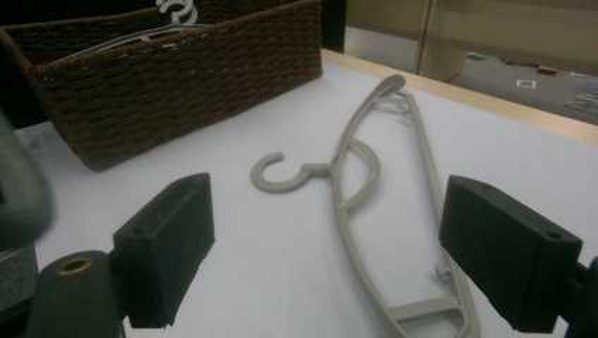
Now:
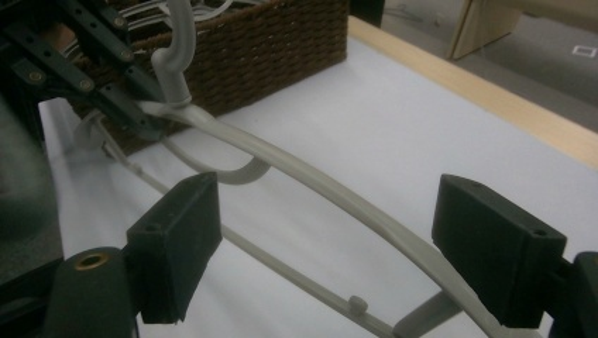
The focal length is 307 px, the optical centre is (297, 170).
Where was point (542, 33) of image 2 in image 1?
[487, 72]
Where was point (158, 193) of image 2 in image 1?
[147, 198]
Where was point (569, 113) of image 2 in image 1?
hidden
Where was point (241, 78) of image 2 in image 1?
[225, 88]
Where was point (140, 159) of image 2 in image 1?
[127, 168]
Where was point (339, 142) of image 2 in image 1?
[326, 138]
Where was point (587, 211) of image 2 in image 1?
[570, 169]
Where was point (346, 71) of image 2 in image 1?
[324, 84]
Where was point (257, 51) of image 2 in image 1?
[239, 62]
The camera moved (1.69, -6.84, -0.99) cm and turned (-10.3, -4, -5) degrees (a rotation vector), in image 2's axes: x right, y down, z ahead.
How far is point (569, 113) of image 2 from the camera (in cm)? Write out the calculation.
Match in image 1: hidden, so can't triangulate
Estimated depth ≈ 134.3 cm
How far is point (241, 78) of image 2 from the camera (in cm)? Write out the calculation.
Match in image 1: (225, 88)
Lens distortion: small
With the camera's turn undone = (225, 88) rotated by (10.3, 4, 5) degrees = (253, 21)
Disparity in y = 21 − 78 = -57 px
Pixels from centre = 21 − 170 = -149 px
Depth = (focal length × move down − pixels from centre × move ahead) ÷ disparity = (307 × (-6.84) − (-149) × (-0.99)) ÷ (-57) = (-2099.88 − 147.51) ÷ (-57) = -2247.39 ÷ (-57) = 39.4 cm
